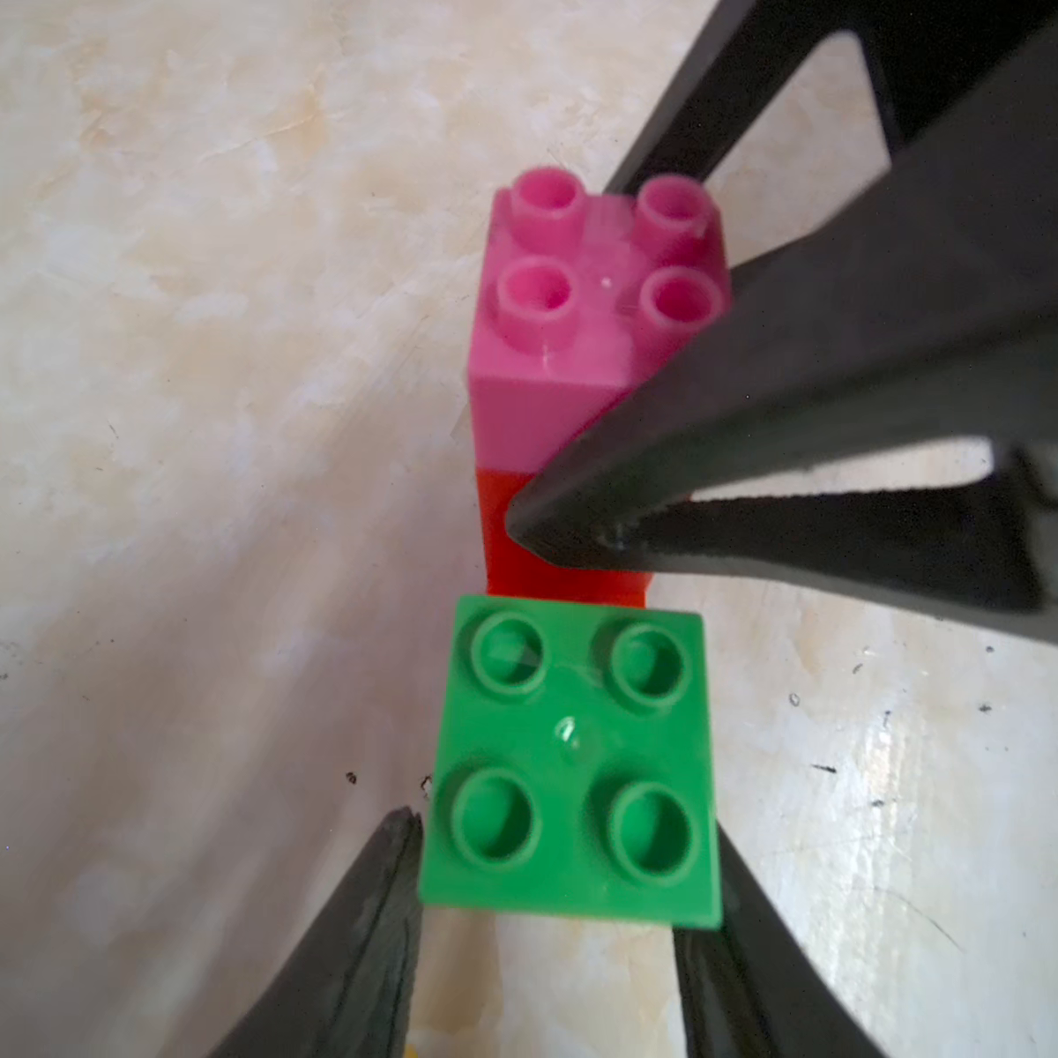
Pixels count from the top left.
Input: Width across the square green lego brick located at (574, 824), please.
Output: 3.0 cm
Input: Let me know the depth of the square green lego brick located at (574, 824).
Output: 6.3 cm
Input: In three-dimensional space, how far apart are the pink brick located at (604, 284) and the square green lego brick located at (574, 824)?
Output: 5.8 cm
